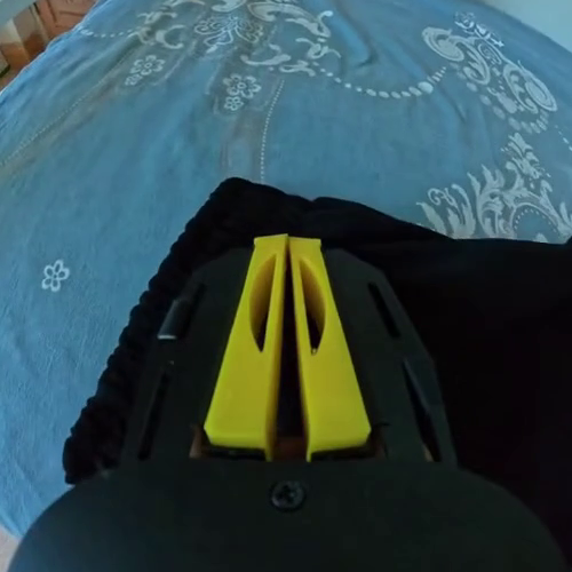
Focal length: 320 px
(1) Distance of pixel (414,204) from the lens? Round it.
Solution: 27 cm.
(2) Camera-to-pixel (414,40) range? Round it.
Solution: 37 cm.
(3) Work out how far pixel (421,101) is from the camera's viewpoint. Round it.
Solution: 32 cm.
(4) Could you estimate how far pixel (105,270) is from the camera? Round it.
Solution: 22 cm.
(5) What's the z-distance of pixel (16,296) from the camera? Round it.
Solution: 20 cm.
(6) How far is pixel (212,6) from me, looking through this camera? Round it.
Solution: 35 cm.
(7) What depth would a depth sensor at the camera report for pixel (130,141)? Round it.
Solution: 26 cm.
